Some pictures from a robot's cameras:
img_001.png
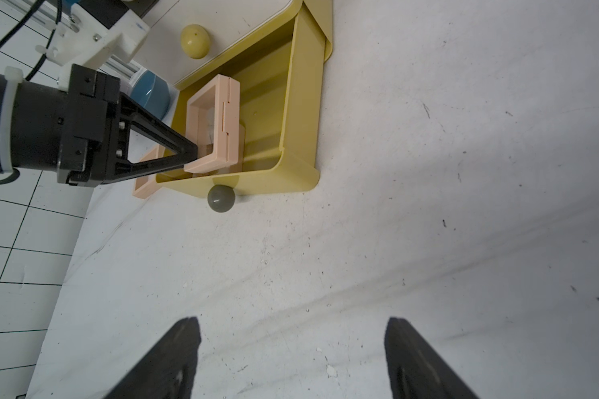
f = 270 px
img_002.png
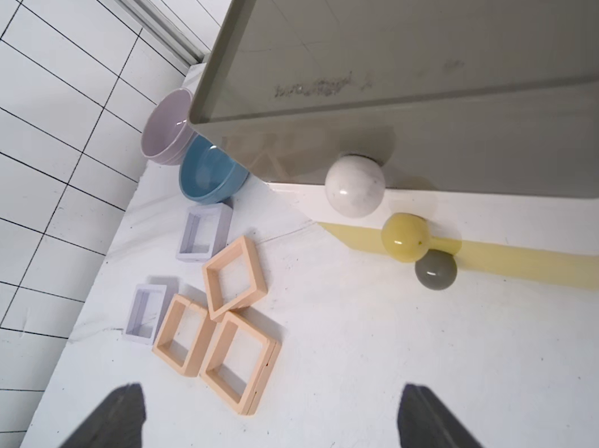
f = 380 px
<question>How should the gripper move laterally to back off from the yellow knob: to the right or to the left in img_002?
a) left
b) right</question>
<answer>a</answer>
